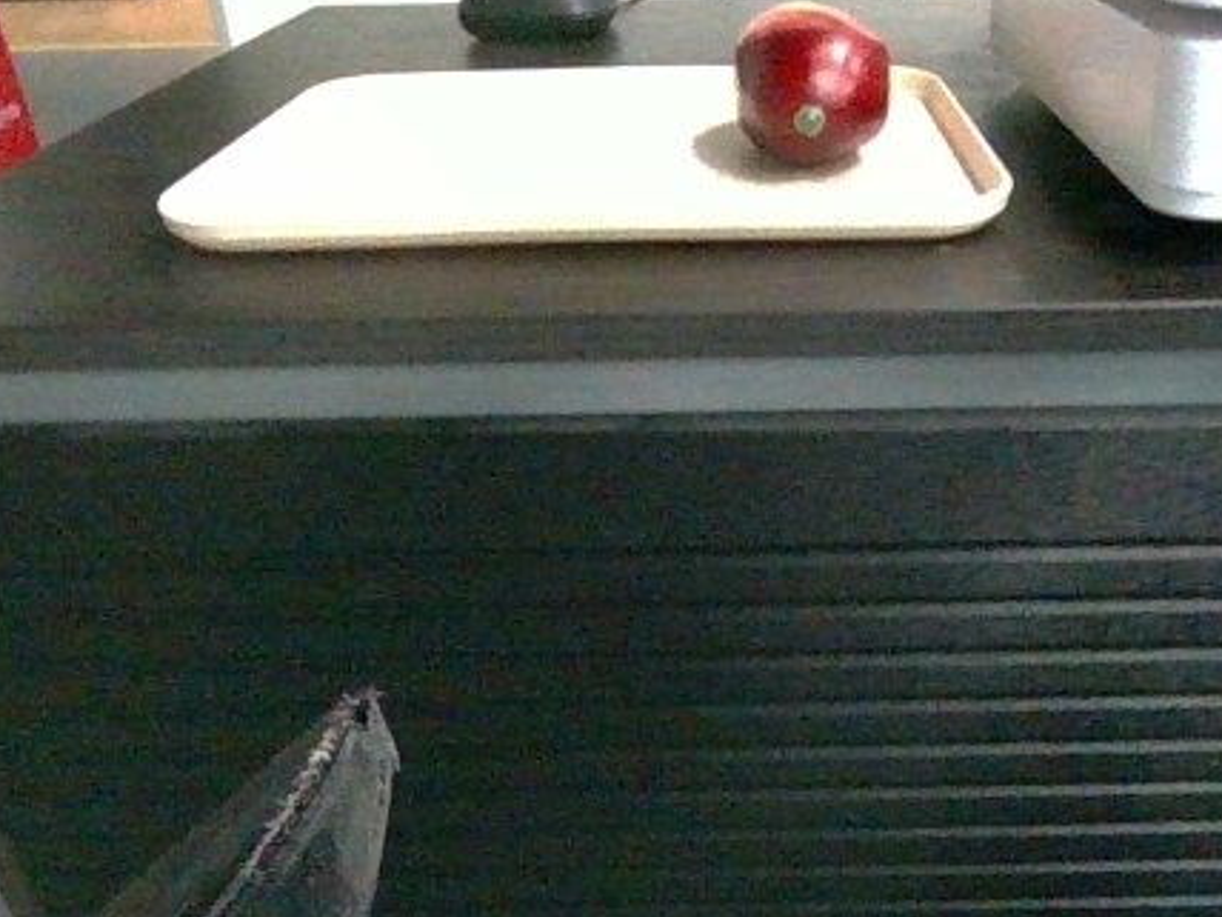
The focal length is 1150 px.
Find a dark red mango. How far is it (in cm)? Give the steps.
Position in the image: (809, 87)
Endpoints: (813, 7), (813, 167)
Span in the image = 167 - 7 = 160 px
Real span ≈ 6.4 cm
Distance from the camera = focal length × real span / span in the image = 1150 × 6.4 / 160 = 46.0 cm
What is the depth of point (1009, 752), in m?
0.419
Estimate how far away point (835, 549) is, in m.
0.379
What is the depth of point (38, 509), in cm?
37.6
